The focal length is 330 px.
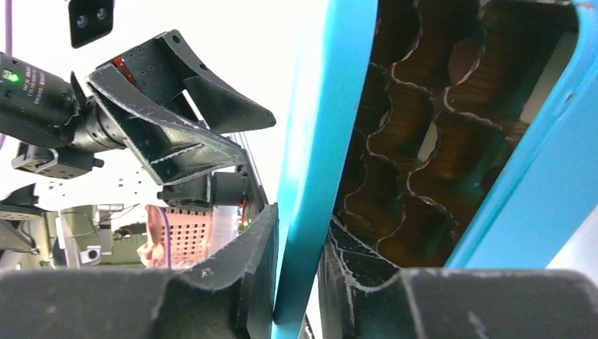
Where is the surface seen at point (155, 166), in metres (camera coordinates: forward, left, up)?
(0.265, 0.115, 0.002)

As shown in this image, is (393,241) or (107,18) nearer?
(393,241)

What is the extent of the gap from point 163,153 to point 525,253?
246 millimetres

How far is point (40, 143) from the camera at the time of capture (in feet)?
1.001

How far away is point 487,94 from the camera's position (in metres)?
0.141

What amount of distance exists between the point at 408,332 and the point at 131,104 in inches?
9.79

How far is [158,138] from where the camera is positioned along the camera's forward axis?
0.264m

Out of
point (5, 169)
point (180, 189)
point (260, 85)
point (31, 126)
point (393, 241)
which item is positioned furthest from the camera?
point (260, 85)

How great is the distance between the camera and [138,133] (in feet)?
0.839

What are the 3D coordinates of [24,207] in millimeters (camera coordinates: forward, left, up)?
(510, 426, -59)

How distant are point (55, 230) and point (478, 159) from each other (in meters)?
0.918

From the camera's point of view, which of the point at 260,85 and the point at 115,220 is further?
the point at 115,220

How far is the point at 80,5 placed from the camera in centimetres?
23.0

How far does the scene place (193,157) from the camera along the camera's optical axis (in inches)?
10.39

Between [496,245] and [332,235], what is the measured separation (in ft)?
0.213

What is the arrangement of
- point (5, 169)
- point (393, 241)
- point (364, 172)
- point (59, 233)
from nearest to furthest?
point (393, 241) → point (364, 172) → point (5, 169) → point (59, 233)

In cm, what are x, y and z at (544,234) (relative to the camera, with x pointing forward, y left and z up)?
(12.7, -9.5, -2.5)

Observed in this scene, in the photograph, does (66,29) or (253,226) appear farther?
(66,29)

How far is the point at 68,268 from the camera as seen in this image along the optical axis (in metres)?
0.035

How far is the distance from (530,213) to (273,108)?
0.436 meters

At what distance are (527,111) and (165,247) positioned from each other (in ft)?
3.224

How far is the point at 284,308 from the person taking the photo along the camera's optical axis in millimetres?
116

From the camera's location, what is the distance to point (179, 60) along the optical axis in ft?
0.935
